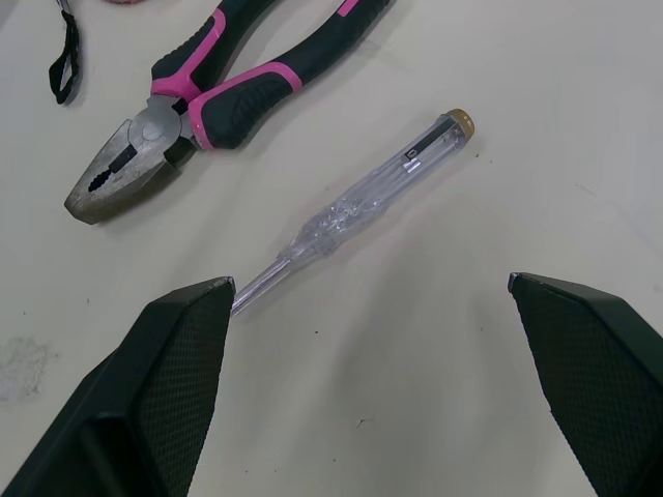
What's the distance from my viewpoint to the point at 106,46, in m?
0.185 metres.

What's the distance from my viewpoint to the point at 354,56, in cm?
16.8 centimetres.

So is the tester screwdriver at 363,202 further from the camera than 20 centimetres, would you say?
Nope.

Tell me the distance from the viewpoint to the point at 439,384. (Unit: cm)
13.1 centimetres.

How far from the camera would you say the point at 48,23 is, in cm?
19.2 centimetres.

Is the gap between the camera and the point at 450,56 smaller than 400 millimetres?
Yep.

